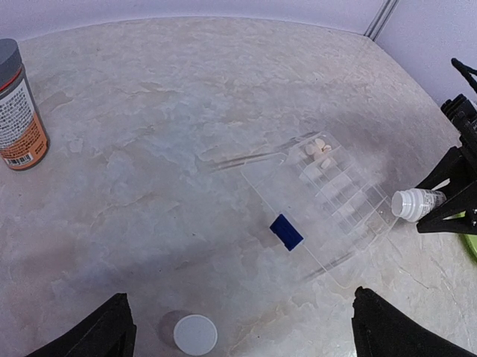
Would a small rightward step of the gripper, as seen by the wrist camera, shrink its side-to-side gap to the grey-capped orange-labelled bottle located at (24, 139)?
no
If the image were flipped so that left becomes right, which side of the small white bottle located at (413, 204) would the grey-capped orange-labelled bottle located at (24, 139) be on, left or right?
right
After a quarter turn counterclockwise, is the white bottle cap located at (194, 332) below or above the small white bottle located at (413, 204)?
below
